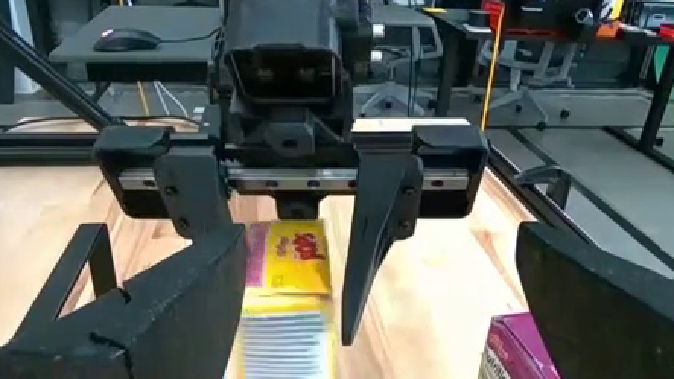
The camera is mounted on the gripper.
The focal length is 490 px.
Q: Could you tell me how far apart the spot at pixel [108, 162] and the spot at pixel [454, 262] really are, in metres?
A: 0.386 m
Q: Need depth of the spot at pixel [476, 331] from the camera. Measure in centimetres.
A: 43.8 cm
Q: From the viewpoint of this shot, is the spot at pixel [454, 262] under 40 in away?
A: yep
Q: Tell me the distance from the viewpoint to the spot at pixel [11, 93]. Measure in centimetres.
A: 292.9 cm
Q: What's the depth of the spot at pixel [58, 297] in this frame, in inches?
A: 7.3 in
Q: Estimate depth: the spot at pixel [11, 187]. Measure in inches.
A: 24.0 in
